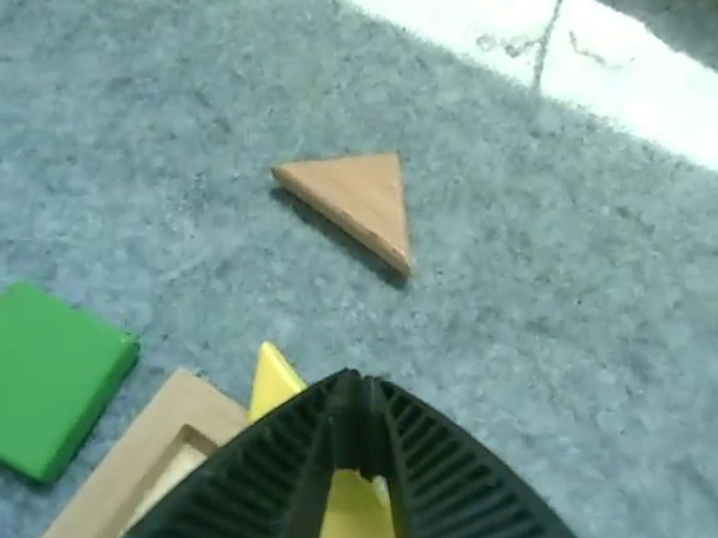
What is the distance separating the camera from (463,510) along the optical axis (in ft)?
0.29

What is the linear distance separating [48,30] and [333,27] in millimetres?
89

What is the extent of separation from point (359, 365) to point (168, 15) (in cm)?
13.1

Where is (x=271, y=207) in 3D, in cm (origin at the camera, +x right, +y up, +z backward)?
(-2.4, 1.7, -17.3)

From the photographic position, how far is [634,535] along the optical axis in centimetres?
13.6

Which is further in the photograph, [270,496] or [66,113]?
[66,113]

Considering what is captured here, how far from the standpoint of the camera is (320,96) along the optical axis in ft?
0.62

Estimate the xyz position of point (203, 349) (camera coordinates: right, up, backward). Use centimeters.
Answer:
(-3.9, -2.0, -15.7)

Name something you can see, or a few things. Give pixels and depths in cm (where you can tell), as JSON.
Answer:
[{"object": "thin cable", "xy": [548, 21]}, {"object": "brown triangle", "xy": [359, 196], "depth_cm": 16.3}]

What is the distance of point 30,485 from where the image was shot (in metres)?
0.14

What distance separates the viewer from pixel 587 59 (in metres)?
0.19

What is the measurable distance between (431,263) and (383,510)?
6.7cm

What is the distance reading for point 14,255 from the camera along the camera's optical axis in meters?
0.17

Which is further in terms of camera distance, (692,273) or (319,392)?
(692,273)

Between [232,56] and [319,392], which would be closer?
[319,392]

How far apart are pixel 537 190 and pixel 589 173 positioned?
1.7 centimetres

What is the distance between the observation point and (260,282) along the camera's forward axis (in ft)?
0.54

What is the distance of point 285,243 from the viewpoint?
0.552ft
